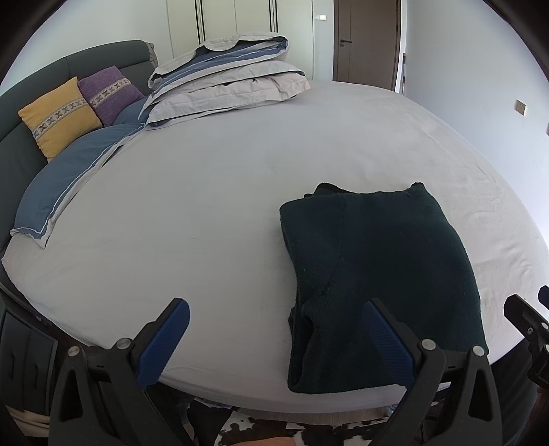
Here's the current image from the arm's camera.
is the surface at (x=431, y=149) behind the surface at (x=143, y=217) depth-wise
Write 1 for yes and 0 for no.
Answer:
1
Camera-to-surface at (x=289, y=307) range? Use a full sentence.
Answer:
In this image, the depth of the surface at (x=289, y=307) is roughly 0.221 m.
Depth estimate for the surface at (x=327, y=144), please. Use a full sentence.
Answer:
The surface at (x=327, y=144) has a depth from the camera of 0.469 m.
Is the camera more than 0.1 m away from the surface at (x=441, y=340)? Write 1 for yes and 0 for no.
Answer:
1
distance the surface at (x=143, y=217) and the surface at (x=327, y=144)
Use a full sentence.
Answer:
The real-world distance between the surface at (x=143, y=217) and the surface at (x=327, y=144) is approximately 0.433 m.
